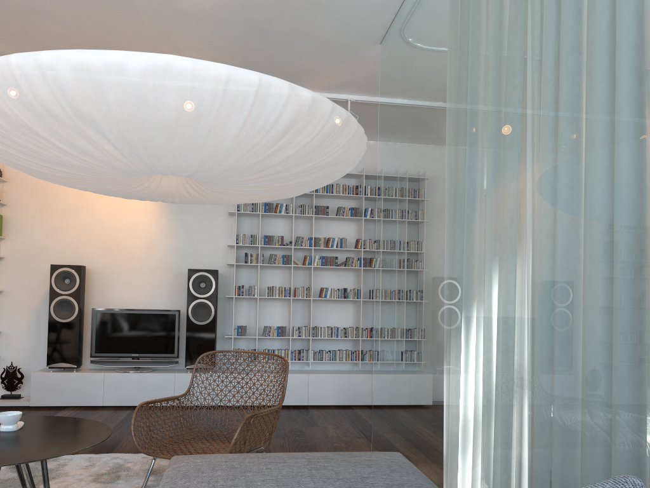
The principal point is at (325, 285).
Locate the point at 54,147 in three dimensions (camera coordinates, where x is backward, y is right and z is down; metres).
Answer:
(-1.69, -0.82, -0.42)

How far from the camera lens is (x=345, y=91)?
15.3 feet

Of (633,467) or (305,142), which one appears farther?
(305,142)

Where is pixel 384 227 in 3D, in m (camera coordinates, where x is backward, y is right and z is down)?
(-3.55, 0.38, -0.37)

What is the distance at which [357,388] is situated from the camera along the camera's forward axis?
221 inches

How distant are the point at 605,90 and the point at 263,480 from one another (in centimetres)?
150

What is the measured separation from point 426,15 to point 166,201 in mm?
1612

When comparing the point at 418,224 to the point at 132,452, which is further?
the point at 132,452

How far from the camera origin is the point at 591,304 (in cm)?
144

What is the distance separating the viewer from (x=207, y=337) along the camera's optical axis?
5426mm

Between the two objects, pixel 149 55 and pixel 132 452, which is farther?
pixel 132 452

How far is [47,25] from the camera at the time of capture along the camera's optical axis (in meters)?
3.65

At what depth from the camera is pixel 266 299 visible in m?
5.84

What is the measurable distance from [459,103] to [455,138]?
0.14 m

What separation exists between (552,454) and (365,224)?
458cm

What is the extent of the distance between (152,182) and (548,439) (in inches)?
65.6

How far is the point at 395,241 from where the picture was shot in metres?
3.29

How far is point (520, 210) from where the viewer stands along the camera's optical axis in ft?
5.96

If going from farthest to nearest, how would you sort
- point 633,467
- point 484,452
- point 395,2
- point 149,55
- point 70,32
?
1. point 70,32
2. point 395,2
3. point 484,452
4. point 149,55
5. point 633,467

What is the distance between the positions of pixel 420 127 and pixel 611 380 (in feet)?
6.09

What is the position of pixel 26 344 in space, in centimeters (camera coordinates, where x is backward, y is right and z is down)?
(-548, -291, 57)

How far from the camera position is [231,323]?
18.9ft

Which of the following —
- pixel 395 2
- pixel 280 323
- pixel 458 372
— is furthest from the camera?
pixel 280 323
